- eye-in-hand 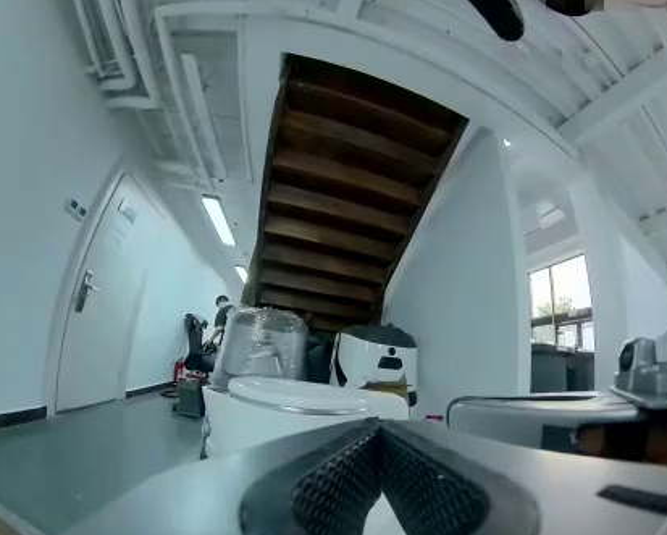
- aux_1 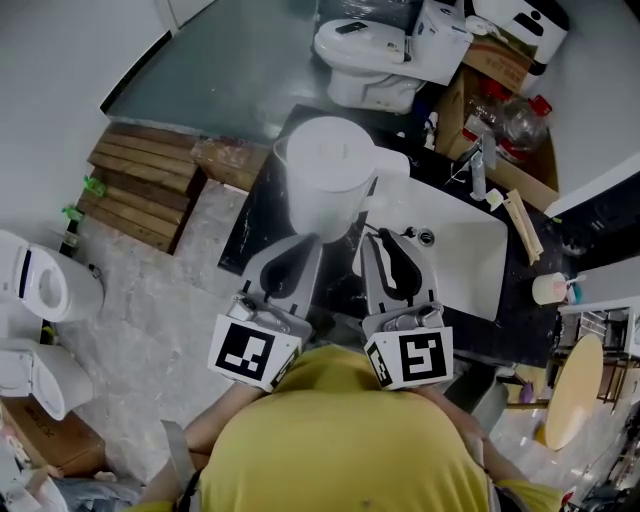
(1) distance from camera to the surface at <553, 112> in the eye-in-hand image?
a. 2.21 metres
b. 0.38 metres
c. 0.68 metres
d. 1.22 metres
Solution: d
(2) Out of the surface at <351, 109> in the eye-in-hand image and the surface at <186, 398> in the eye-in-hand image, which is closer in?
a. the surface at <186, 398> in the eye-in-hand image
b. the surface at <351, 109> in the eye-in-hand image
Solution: b
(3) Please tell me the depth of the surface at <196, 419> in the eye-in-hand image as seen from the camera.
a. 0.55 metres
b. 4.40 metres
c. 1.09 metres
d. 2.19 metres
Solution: d
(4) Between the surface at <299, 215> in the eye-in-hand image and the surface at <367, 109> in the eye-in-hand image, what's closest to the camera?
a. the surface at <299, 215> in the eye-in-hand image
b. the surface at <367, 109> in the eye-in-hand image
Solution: b
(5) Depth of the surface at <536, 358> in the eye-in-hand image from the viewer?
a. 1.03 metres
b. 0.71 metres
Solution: a
